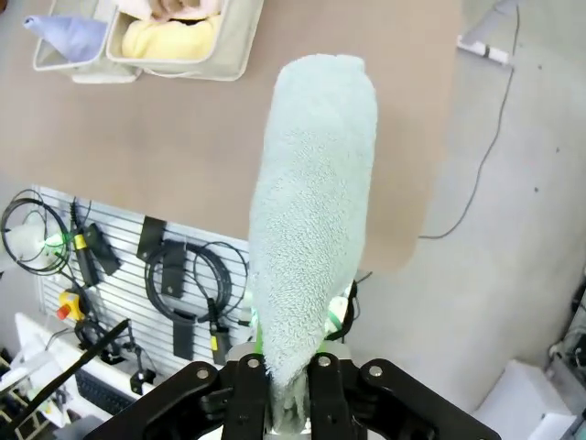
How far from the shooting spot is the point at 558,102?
1181mm

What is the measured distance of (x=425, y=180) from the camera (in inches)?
21.00

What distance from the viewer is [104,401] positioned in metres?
0.877

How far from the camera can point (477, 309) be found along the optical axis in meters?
1.458

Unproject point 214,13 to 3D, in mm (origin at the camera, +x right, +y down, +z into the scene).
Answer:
(-125, -341, 440)

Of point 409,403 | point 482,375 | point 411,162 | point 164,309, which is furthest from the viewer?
point 482,375

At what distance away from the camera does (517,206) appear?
4.362 ft

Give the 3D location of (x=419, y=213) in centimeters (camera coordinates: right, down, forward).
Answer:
(21.8, -2.7, 54.6)

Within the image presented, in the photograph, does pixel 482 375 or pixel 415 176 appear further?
pixel 482 375

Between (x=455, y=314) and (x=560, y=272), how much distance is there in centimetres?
65.5

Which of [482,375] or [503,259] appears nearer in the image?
[503,259]

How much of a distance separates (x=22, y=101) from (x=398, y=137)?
0.950 m

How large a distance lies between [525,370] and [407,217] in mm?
1528

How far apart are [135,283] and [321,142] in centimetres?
85.2

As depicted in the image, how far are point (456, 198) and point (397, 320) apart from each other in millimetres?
646

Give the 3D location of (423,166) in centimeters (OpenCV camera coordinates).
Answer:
(22.0, -10.6, 52.9)

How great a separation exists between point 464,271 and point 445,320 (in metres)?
0.265

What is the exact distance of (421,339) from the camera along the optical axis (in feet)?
5.040

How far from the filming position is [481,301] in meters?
1.448

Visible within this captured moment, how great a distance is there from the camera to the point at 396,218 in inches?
21.83

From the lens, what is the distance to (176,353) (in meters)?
0.846

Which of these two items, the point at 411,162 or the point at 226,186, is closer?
the point at 411,162

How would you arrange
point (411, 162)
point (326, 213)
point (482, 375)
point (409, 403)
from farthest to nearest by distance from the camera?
point (482, 375), point (411, 162), point (326, 213), point (409, 403)
